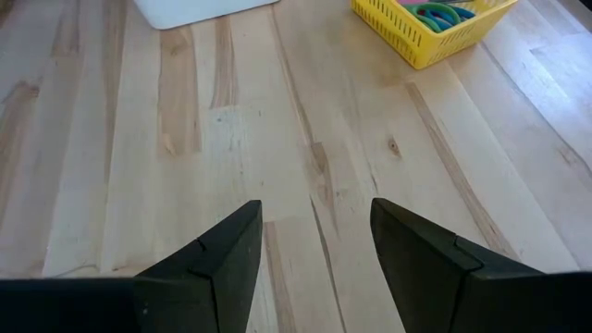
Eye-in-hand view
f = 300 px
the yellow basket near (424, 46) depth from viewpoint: 29.0 centimetres.
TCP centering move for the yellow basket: 11.5 centimetres to the right, 6.0 centimetres up.
